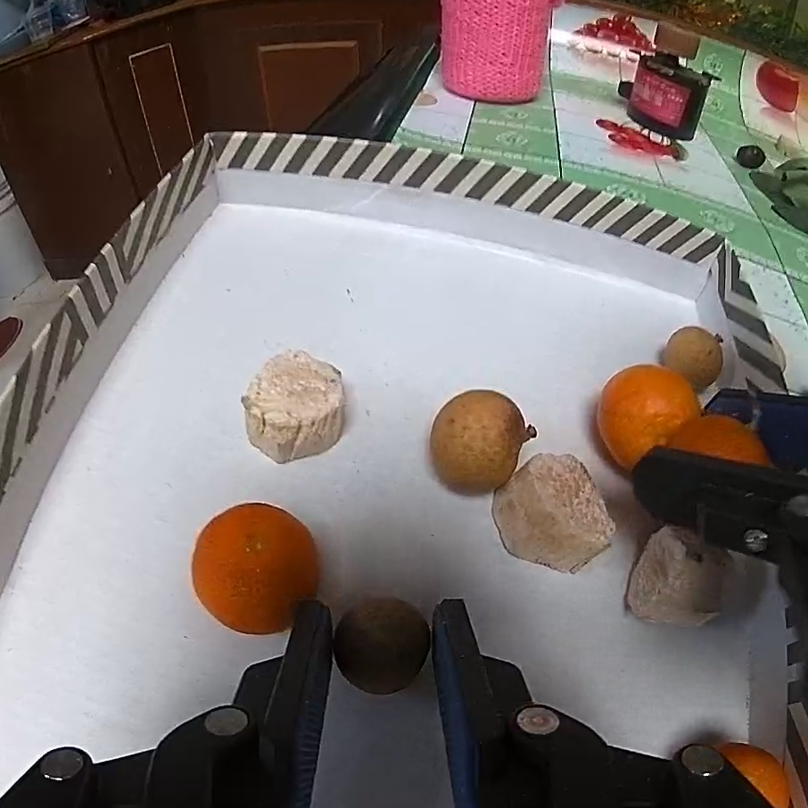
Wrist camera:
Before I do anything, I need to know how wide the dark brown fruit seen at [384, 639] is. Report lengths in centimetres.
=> 2.1 centimetres
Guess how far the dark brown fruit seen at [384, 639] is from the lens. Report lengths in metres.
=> 0.113 metres
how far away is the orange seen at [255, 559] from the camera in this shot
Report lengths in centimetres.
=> 11.6 centimetres
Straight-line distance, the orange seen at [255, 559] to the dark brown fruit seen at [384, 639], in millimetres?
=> 33 millimetres
